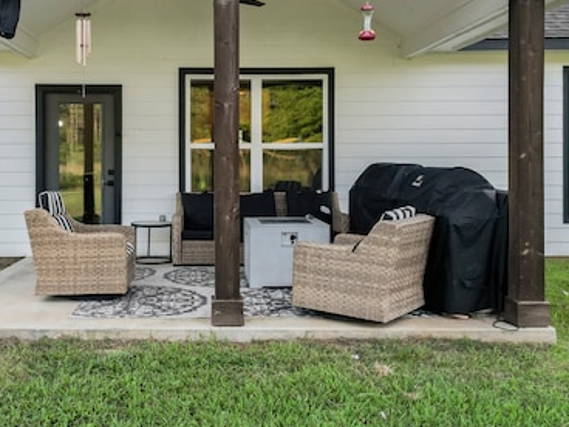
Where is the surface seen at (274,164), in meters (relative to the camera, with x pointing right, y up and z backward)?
(-0.14, 0.63, -7.58)

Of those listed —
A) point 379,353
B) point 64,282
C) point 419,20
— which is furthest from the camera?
point 419,20

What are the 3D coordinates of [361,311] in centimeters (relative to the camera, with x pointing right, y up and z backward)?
(54, -71, -447)

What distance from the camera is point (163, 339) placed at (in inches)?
165

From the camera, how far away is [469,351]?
4256mm

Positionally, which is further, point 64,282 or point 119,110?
point 119,110

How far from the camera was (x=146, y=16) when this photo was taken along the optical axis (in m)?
7.12

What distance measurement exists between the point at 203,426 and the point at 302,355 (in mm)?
1165

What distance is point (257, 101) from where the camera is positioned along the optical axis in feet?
24.4

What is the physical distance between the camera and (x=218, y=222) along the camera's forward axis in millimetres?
4222

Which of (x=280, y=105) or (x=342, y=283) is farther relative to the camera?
(x=280, y=105)

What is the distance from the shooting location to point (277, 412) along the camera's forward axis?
321cm

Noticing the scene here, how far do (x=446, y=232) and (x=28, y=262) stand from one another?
4576 mm

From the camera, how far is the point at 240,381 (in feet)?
11.7

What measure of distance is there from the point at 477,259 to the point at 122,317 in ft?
9.11

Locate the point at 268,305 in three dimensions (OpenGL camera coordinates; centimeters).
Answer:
(-15, -76, -503)

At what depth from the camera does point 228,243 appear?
4244 millimetres

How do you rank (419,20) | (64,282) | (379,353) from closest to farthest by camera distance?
(379,353)
(64,282)
(419,20)

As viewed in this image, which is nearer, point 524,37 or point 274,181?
point 524,37

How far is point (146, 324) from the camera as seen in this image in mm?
4305

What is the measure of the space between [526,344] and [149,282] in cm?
333

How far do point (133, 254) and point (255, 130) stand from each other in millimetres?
2637

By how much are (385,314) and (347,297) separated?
0.29 m
